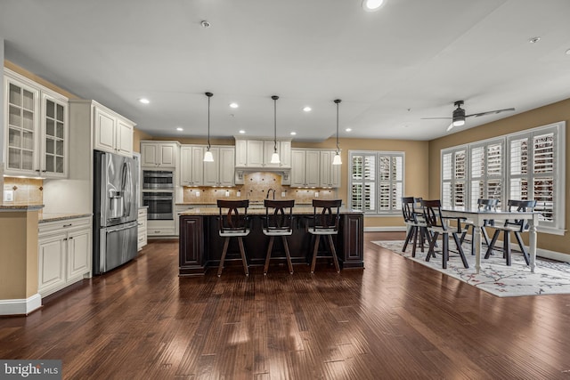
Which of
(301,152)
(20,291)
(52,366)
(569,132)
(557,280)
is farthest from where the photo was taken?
(301,152)

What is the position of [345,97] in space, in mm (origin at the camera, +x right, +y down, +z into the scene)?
(985, -1517, 4156)

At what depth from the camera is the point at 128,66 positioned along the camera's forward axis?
311cm

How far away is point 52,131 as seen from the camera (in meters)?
3.26

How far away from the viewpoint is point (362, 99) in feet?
13.9

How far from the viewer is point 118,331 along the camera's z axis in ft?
6.95

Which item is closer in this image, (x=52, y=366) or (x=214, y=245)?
(x=52, y=366)

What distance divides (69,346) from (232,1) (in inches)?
116

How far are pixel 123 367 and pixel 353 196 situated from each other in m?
6.73

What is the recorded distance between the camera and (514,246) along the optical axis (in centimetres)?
530

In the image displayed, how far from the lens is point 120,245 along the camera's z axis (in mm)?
3934

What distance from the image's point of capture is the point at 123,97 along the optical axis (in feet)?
13.5

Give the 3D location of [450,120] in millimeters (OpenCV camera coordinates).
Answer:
(3734, -1570, 5734)

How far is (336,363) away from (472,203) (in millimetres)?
6493

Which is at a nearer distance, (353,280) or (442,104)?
(353,280)

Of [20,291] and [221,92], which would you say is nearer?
[20,291]

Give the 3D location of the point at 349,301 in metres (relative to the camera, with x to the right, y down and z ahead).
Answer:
(0.70, 1.20, 2.73)

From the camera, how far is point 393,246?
17.9ft

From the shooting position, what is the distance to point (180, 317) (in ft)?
7.77

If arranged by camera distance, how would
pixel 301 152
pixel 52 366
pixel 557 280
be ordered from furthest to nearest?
pixel 301 152 → pixel 557 280 → pixel 52 366

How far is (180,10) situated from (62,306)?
3.09 metres

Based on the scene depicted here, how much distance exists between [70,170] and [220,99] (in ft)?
7.74

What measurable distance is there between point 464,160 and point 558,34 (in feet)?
15.0
